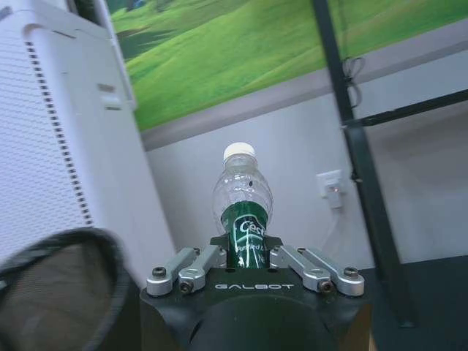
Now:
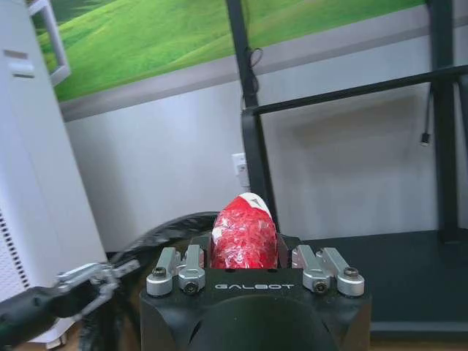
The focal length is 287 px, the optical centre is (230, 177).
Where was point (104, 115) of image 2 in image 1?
[173, 145]
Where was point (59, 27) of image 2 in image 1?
[127, 64]
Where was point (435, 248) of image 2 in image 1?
out of view
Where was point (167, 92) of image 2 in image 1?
[241, 116]
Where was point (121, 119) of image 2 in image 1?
[191, 148]
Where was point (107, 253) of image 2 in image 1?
hidden
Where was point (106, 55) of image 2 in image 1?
[175, 86]
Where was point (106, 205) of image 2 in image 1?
[174, 240]
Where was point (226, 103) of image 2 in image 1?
[307, 121]
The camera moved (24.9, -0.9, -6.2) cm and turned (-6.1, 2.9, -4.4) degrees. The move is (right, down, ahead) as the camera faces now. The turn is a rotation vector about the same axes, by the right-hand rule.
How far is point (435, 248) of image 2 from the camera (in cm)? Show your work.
In image 1: out of view, so can't triangulate
Estimated depth ~ 83.7 cm
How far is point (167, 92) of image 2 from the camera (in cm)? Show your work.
In image 1: (241, 116)
Lens distortion: small
Without the rotation = (241, 116) rotated by (6.1, -2.9, 4.4) degrees = (233, 84)
Parallax in x = 233 - 167 = 66 px
Pixels from centre = 233 - 230 = 3 px
Depth = (focal length * move right - pixels from centre * move ahead) / parallax = (287 * 24.9 - 3 * (-6.2)) / 66 = (7146.3 - (-18.6)) / 66 = 7164.9 / 66 = 108.6 cm
